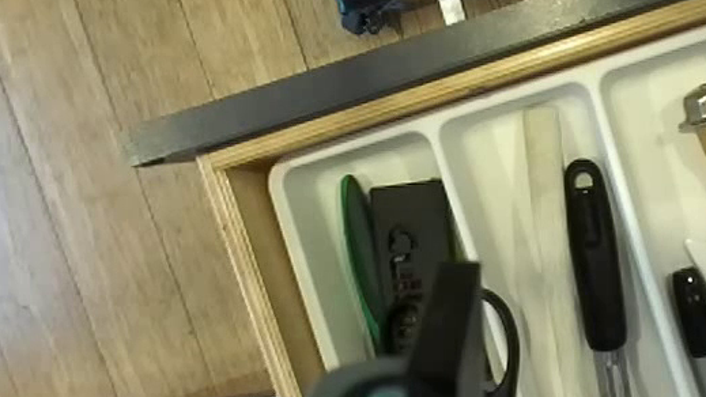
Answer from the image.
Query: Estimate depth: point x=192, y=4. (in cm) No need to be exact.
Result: 139cm.
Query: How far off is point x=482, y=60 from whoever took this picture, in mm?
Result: 483mm.
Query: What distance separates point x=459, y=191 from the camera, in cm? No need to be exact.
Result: 57cm.
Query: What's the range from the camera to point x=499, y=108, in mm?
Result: 566mm.
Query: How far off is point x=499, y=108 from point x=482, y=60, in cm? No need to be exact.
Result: 9cm.
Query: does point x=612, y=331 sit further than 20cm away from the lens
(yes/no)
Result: Yes.
